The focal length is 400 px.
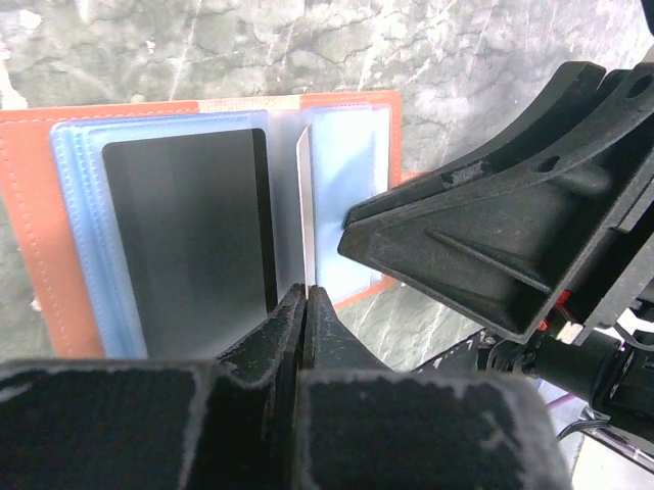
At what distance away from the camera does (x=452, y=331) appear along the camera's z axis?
0.964 feet

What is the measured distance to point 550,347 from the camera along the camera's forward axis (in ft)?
1.17

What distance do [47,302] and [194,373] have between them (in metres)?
0.12

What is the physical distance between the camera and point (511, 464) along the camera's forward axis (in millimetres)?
28

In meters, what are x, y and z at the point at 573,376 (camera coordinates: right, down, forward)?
(0.211, 0.110, 0.338)

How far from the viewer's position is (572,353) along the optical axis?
1.122 feet

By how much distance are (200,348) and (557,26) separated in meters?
0.30

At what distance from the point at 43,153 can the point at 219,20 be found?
0.07m

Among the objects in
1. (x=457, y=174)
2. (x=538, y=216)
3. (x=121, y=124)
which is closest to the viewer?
(x=121, y=124)

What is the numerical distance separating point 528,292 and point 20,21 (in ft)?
0.60

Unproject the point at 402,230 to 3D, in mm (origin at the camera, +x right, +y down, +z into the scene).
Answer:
(30, -7, 156)

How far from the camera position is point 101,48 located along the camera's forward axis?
117 millimetres

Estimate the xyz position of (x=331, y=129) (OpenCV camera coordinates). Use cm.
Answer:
(0.2, -5.1, 17.4)

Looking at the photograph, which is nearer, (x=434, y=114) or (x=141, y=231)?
(x=141, y=231)

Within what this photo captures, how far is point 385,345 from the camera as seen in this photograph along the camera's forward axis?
0.25 meters

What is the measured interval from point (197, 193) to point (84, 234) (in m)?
0.04

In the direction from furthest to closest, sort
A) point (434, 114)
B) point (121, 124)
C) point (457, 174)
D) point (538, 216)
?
point (434, 114) → point (457, 174) → point (538, 216) → point (121, 124)

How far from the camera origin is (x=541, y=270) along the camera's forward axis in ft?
0.49

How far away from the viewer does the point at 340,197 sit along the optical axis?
18.6cm

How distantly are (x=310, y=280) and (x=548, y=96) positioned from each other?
12.7 centimetres

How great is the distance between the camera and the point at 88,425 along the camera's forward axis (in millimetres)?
30

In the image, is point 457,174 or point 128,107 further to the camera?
point 457,174

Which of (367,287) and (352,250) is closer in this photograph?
(352,250)
